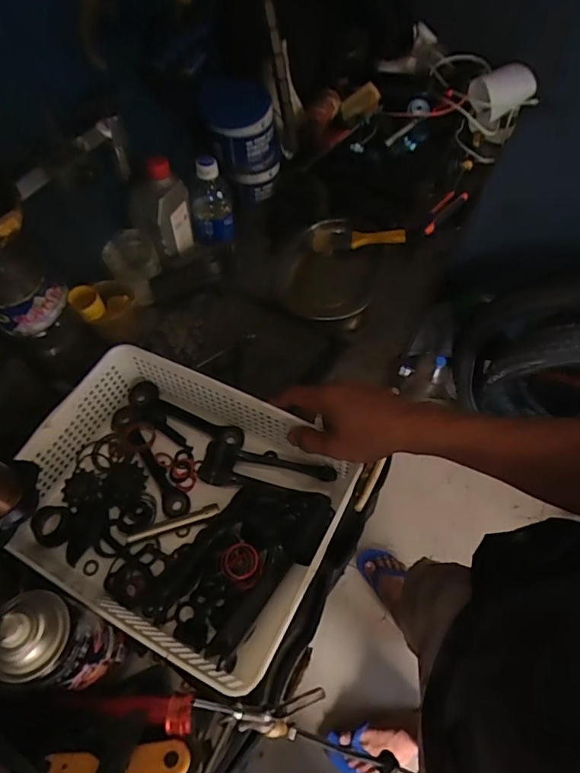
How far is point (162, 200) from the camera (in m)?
0.68
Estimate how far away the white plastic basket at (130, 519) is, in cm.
51.9
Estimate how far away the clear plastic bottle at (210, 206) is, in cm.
73.2
